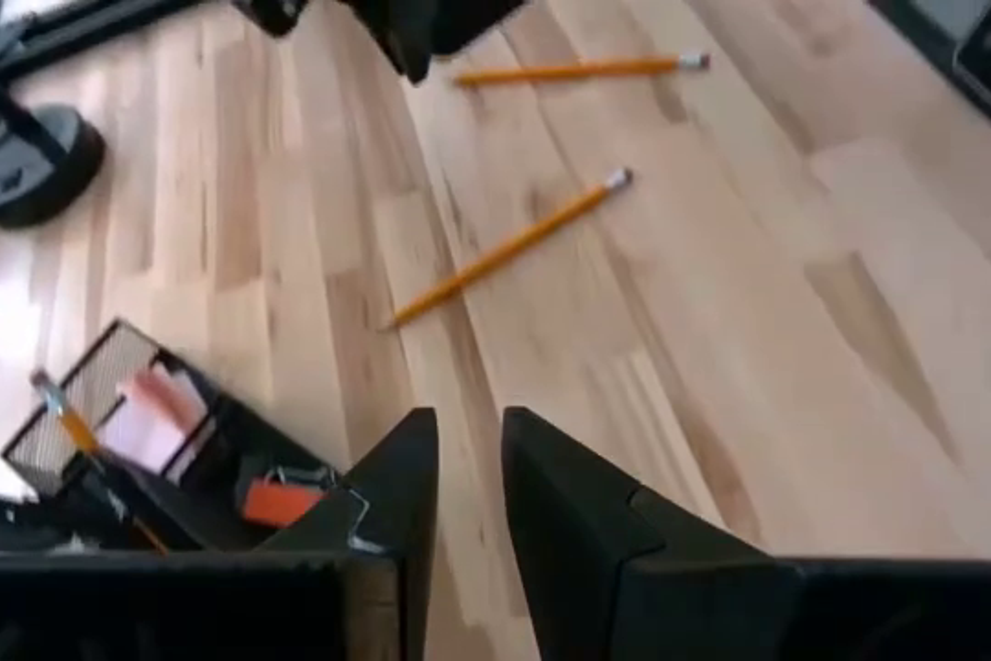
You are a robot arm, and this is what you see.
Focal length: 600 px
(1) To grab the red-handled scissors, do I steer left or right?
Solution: Left
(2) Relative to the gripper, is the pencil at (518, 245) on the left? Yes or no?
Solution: No
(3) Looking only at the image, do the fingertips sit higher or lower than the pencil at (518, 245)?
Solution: Lower
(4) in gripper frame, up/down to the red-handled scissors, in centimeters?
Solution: Down by 10.4 centimetres
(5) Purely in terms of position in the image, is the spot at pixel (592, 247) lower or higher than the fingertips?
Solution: Higher
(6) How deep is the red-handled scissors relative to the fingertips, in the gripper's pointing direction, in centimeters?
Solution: Around 10.8 centimetres
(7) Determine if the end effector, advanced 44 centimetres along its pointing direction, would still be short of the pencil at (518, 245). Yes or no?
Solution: No
